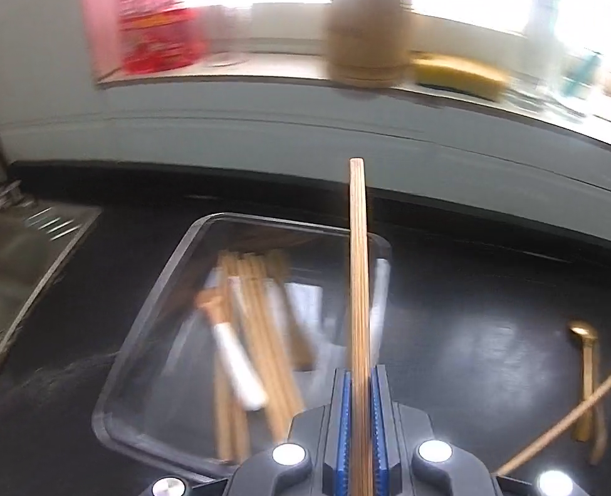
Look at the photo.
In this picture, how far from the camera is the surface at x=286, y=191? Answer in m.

Its depth is about 0.491 m.

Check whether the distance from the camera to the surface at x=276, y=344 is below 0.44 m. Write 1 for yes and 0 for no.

1

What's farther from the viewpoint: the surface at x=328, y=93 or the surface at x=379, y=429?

The surface at x=328, y=93 is farther.

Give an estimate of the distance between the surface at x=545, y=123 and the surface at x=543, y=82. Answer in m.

It comes to 0.061 m.

